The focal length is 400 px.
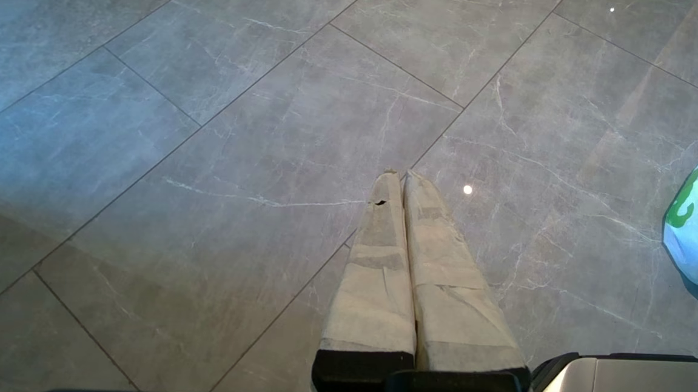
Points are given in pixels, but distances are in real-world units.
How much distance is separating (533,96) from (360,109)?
15.74 inches

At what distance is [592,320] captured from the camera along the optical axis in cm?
67.1

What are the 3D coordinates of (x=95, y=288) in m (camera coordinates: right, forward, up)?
(-0.457, 0.721, -0.168)

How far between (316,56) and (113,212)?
0.56m

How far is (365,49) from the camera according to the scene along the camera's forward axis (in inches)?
37.94

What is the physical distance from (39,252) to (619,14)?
1429 millimetres

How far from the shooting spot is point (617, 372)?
40.8 centimetres

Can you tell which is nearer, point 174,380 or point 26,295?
point 174,380

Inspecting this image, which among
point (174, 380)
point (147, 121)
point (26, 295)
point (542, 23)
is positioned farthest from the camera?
point (542, 23)

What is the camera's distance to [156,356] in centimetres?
66.7

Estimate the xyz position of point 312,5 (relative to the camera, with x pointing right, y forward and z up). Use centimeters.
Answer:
(-9.5, 103.4, 49.6)

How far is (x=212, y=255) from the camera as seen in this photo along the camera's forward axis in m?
0.74

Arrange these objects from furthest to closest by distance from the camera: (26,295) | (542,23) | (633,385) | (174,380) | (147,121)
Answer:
(542,23)
(147,121)
(26,295)
(174,380)
(633,385)

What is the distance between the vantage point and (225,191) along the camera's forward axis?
0.80 meters

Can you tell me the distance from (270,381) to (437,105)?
65.2cm

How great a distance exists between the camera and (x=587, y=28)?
0.98m

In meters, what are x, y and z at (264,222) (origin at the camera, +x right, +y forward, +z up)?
(-0.164, 0.770, -0.052)

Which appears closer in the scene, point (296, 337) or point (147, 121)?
point (296, 337)

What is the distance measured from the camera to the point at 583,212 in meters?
0.76

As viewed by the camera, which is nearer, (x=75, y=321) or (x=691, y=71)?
(x=75, y=321)

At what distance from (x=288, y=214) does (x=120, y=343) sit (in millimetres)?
360

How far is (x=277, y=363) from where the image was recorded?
65.7 centimetres

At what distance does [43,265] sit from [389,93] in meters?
0.77
